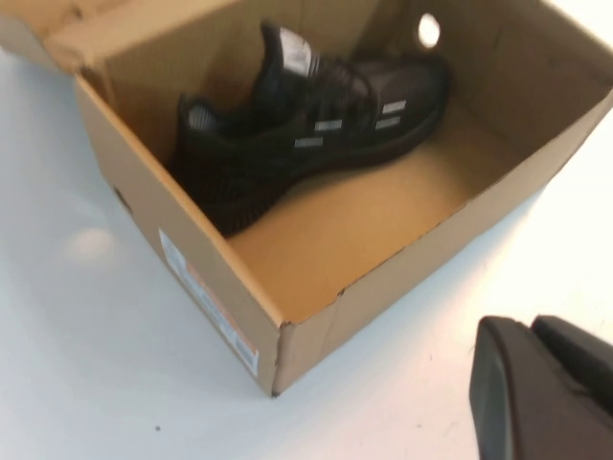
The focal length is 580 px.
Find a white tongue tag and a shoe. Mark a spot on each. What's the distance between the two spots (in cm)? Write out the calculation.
White tongue tag: at (297, 50), depth ≈ 40.7 cm
Shoe: at (320, 114), depth ≈ 43.3 cm
Difference in the image plane ≈ 4.2 cm
Depth difference = 43.3 - 40.7 = 2.6 cm
Total distance = sqrt(difference in the image plane^2 + depth difference^2) = sqrt(4.2^2 + 2.6^2) = 4.9 cm
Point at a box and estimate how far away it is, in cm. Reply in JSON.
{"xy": [288, 287], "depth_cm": 44.1}
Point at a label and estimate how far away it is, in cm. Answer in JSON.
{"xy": [209, 302], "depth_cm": 38.5}
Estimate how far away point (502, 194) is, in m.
0.395
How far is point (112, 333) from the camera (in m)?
0.416
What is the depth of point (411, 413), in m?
0.404
